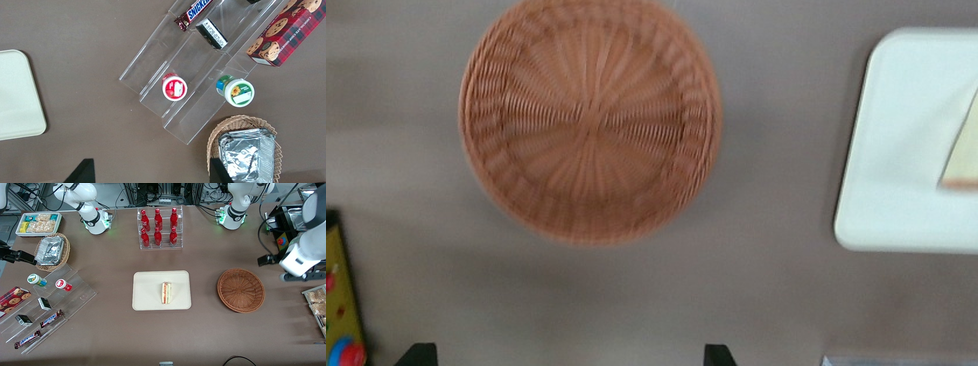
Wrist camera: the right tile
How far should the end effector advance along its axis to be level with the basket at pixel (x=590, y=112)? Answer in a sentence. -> Along the tool axis, the basket at pixel (x=590, y=112) sits beyond the tool tip by 15.6 in.
